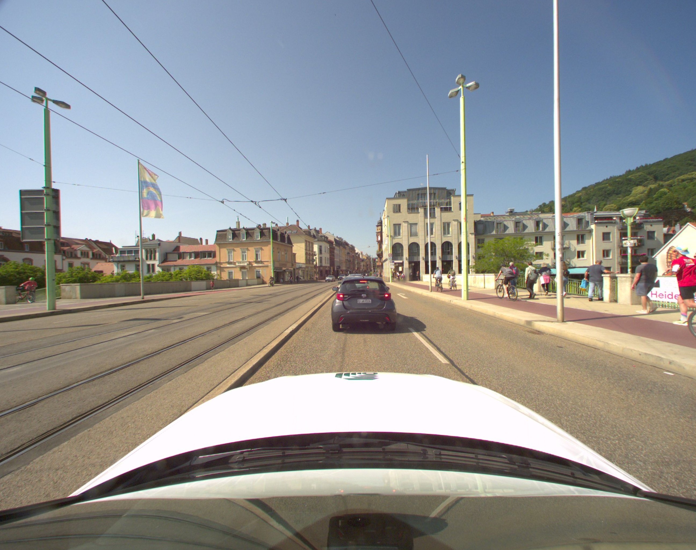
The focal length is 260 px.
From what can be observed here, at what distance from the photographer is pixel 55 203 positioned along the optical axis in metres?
13.4

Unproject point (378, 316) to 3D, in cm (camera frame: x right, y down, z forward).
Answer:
(66, 110, 674)

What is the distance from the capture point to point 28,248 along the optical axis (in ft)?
197

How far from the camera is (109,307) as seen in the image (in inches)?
613

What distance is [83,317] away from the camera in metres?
11.3

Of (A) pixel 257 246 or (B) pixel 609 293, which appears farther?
(A) pixel 257 246

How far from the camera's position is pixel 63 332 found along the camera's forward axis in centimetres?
785

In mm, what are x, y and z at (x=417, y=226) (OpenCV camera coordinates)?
(11343, -8137, 45448)

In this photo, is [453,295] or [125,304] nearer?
[453,295]

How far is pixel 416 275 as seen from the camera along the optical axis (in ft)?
169

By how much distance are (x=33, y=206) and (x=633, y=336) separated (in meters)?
24.0

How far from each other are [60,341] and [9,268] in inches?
2765

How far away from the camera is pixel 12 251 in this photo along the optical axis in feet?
186

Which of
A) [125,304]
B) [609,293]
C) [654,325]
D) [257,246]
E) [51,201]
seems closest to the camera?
[654,325]

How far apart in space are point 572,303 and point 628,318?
359cm

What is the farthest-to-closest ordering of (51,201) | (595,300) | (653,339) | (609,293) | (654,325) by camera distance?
1. (51,201)
2. (595,300)
3. (609,293)
4. (654,325)
5. (653,339)

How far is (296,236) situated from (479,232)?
1694 inches

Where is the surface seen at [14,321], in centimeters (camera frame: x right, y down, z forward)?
(-1452, 202, 1117)

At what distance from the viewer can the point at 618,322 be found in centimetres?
651

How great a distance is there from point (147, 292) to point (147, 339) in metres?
22.8

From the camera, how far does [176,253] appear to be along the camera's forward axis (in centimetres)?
5188

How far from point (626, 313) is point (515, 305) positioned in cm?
305

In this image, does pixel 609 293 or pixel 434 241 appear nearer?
pixel 609 293
